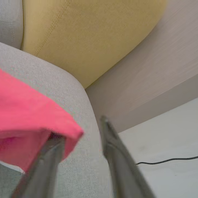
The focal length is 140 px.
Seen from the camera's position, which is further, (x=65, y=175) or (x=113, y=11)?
(x=113, y=11)

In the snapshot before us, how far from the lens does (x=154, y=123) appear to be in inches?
27.05

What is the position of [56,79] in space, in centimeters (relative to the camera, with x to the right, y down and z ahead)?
(-10.4, -4.7, 32.6)

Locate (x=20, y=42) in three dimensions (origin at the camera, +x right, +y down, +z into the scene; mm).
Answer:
(-252, -184, 421)

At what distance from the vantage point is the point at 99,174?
260 mm

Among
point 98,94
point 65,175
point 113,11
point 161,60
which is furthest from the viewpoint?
point 98,94

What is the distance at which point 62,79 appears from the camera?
0.351 m

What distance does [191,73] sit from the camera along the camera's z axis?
16.13 inches

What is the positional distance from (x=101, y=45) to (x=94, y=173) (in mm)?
362

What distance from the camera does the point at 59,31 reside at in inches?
14.65

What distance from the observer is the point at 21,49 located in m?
0.434

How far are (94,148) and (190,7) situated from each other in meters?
0.483

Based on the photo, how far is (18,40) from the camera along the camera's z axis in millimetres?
411

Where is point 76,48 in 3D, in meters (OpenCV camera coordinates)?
(-0.070, -0.152, 0.421)

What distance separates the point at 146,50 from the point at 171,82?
0.145 metres

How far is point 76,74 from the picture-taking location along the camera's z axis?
51.0 cm

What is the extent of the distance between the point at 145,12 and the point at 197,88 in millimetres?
306

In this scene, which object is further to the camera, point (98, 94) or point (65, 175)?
point (98, 94)

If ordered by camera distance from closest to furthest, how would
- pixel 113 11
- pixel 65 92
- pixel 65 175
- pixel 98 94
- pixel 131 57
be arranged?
1. pixel 65 175
2. pixel 65 92
3. pixel 113 11
4. pixel 131 57
5. pixel 98 94

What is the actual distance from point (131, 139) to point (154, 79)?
389 millimetres

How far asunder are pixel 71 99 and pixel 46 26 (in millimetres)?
217

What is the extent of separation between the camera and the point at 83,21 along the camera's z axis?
36.1 centimetres

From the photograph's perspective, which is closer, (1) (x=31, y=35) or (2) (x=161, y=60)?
(1) (x=31, y=35)
